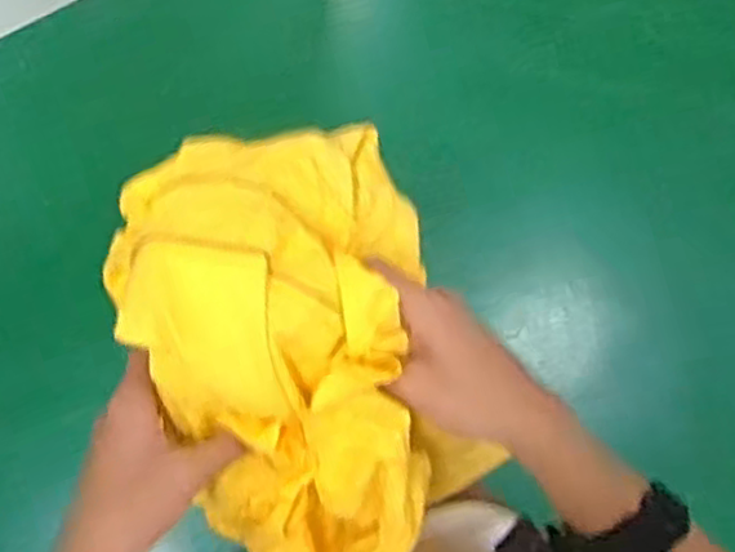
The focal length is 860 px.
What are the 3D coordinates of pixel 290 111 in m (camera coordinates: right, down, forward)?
(-0.200, -0.427, 2.228)

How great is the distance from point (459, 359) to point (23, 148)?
1739 millimetres

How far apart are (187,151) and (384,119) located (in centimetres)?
183.3

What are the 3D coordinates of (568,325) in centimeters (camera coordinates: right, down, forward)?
(41.8, 10.3, 186.5)

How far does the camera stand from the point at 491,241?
2.336 metres

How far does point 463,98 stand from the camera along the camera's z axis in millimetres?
2386

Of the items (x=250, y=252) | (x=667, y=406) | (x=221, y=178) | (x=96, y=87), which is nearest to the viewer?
(x=250, y=252)

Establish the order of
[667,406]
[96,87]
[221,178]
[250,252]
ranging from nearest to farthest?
1. [250,252]
2. [221,178]
3. [667,406]
4. [96,87]

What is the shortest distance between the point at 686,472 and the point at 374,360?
1.476m

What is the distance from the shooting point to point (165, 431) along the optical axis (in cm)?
50.4

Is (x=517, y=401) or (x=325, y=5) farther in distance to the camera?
(x=325, y=5)

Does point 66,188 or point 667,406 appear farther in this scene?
point 66,188

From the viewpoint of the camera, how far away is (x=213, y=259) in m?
0.467

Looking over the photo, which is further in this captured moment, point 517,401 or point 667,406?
point 667,406

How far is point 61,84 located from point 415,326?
1.744m

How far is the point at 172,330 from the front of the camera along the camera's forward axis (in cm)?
46.3

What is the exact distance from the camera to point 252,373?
0.475 meters

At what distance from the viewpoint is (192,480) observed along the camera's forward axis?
0.502 meters

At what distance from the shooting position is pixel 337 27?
85.46 inches

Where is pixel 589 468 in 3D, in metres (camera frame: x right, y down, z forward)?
(0.122, 0.107, 0.497)

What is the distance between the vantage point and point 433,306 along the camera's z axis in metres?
0.515

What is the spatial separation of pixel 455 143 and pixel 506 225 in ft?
0.848

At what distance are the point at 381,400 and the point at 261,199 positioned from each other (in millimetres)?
137
